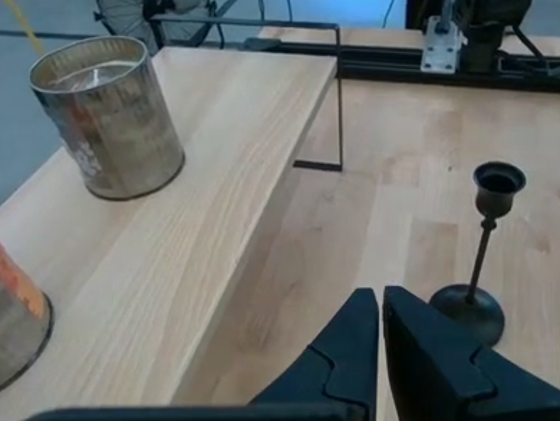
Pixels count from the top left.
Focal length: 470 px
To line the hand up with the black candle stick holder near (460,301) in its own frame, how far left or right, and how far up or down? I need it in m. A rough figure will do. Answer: 0.10 m right, 0.15 m down
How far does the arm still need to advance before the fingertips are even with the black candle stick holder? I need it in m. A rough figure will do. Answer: 0.27 m
